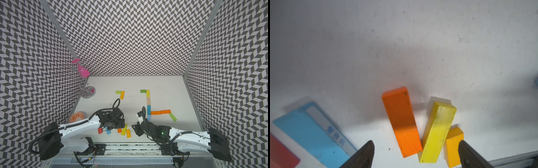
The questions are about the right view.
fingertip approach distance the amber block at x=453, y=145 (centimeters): 3.0
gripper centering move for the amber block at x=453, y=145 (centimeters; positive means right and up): [6.4, -4.9]
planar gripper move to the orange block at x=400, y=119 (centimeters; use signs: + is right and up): [-1.2, 0.9]
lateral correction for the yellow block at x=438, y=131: right
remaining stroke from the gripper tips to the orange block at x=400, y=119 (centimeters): 2.1
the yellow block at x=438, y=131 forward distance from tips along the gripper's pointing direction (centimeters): 3.0
